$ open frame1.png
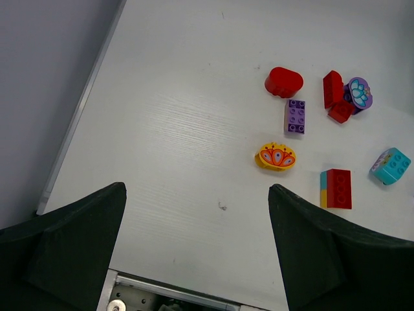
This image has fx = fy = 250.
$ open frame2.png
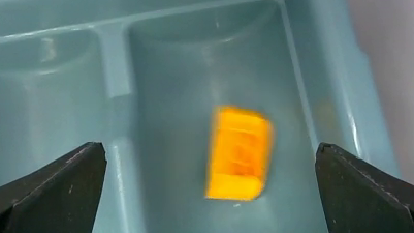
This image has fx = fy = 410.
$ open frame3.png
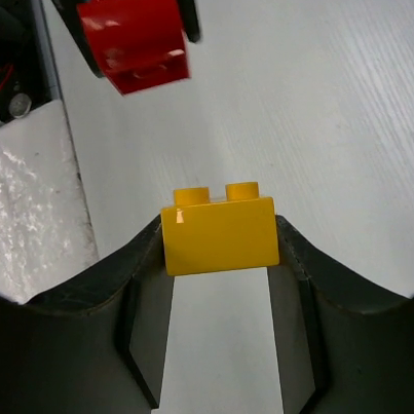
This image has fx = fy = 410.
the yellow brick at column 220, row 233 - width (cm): 1.9
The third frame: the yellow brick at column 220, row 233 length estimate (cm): 3.2
